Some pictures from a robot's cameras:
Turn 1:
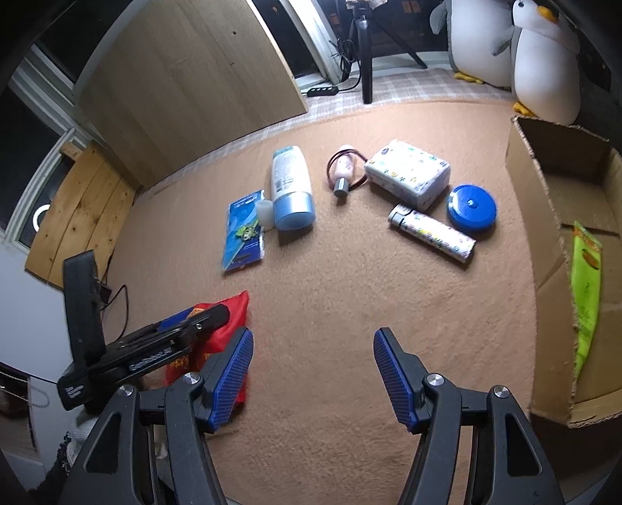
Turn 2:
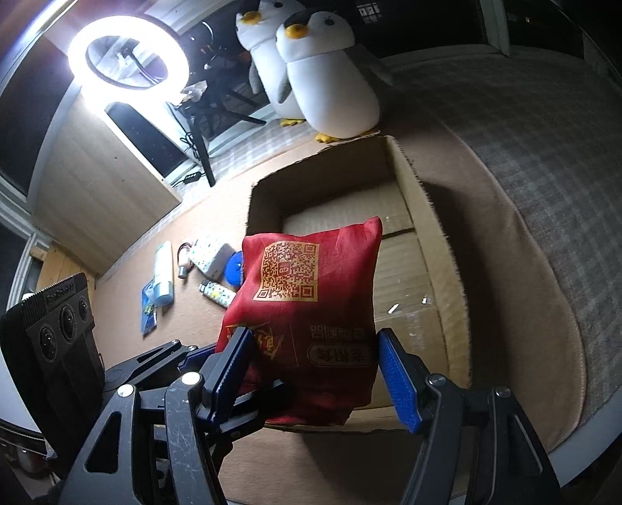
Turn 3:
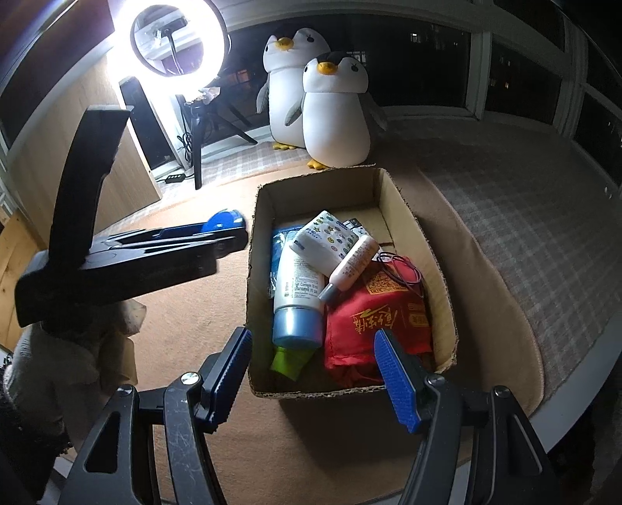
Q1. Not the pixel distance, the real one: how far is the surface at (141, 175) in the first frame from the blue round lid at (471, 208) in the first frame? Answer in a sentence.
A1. I get 77.8cm.

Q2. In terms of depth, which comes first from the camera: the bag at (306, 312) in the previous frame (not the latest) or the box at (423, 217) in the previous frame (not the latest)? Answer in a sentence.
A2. I'd say the bag.

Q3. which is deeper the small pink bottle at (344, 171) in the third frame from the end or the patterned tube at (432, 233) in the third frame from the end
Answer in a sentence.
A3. That would be the small pink bottle.

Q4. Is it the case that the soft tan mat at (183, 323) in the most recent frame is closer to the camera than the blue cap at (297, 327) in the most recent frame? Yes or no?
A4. No

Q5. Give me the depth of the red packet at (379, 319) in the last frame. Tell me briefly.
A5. About 18.9cm from the camera.

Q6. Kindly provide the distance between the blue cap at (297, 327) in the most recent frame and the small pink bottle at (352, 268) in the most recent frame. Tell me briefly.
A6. Somewhere around 6.8cm.

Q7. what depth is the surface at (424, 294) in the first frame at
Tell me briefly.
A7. Somewhere near 18.1cm.

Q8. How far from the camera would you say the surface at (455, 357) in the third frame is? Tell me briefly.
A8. Estimated at 15.4cm.

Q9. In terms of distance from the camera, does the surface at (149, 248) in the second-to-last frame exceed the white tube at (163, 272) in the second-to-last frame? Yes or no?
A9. Yes

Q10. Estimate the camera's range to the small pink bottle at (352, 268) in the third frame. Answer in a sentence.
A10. The camera is 20.7cm from the small pink bottle at (352, 268) in the third frame.

